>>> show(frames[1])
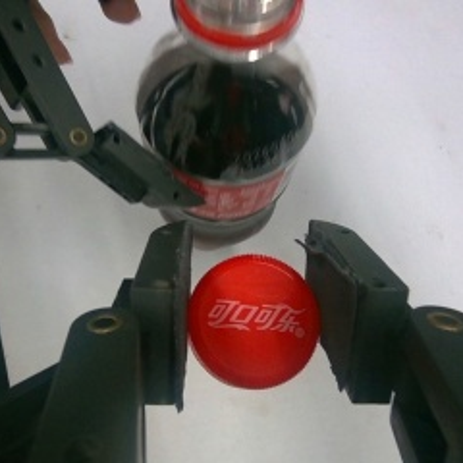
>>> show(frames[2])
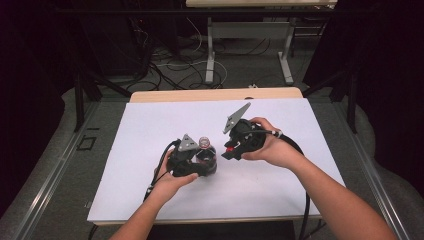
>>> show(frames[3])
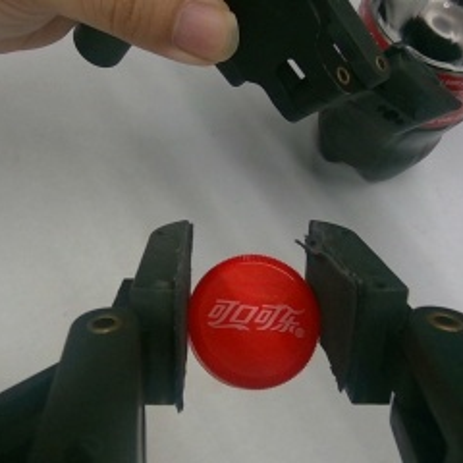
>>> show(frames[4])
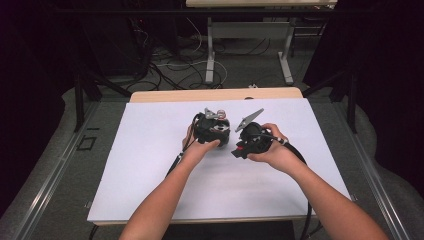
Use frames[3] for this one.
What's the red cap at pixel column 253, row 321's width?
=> 2.5 centimeters.
